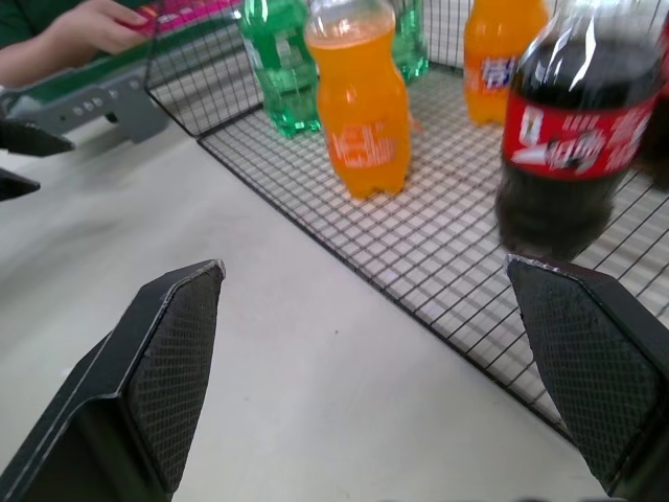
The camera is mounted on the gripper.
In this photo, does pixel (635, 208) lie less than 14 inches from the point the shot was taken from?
Yes.

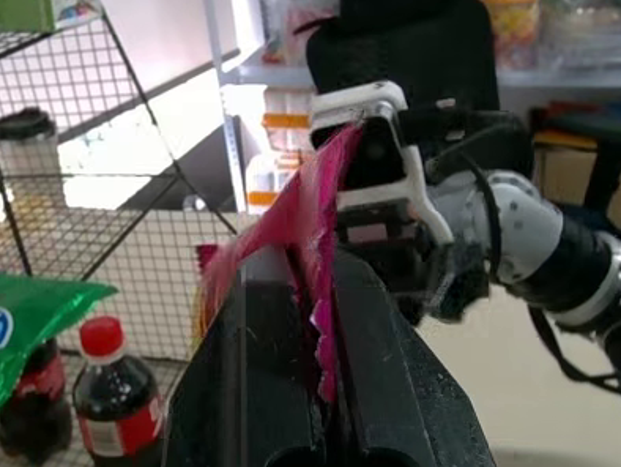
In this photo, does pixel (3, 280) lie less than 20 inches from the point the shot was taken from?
Yes.

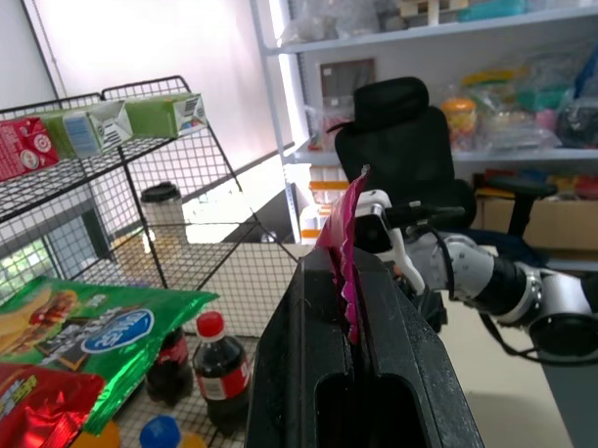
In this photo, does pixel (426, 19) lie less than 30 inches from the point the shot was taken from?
No.

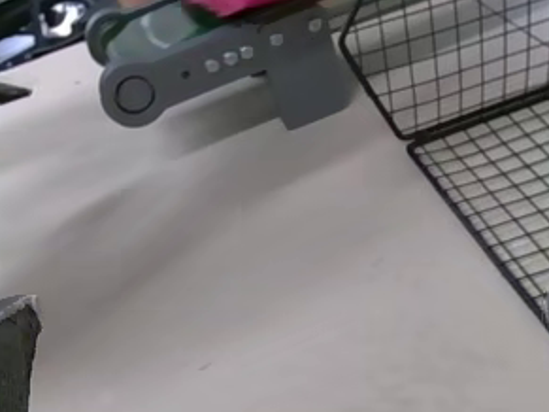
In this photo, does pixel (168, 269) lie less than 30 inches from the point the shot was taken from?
Yes.

